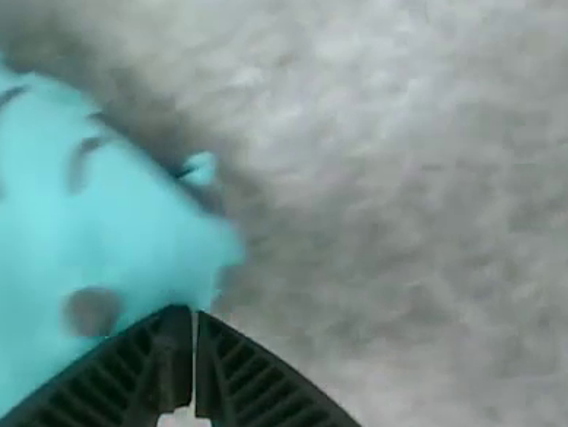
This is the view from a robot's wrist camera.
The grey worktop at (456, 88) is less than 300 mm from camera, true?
Yes.
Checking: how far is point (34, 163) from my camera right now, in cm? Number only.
10.9
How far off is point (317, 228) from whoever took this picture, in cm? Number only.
13.2
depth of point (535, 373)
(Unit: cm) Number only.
14.4
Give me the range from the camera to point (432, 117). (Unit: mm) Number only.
128
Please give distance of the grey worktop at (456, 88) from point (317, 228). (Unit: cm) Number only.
3.7
